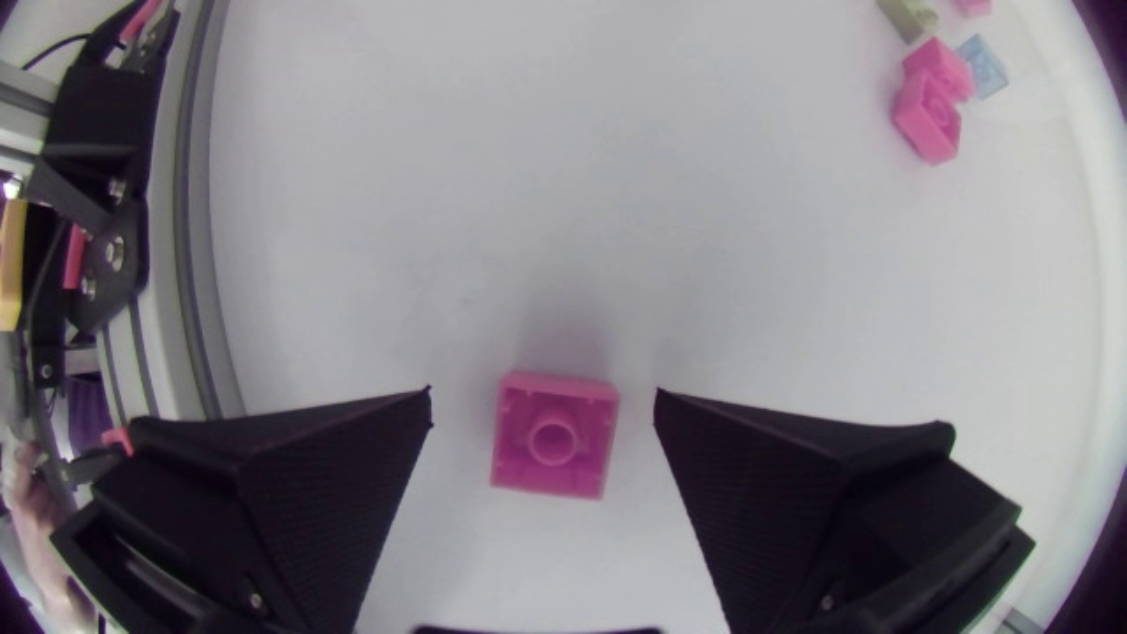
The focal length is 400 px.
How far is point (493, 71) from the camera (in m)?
0.13
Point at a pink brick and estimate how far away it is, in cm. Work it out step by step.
Position in the image: (557, 411)
Opposite edges: (496, 428), (611, 442)
Apparent size = sqrt((611 - 496)**2 + (442 - 428)**2) = 116 px
Physical size ~ 3.1 cm
Distance from the camera = focal length * physical size / apparent size = 400 * 3.1 / 116 = 10.7 cm
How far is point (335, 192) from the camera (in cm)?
12.9
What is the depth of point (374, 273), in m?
0.13
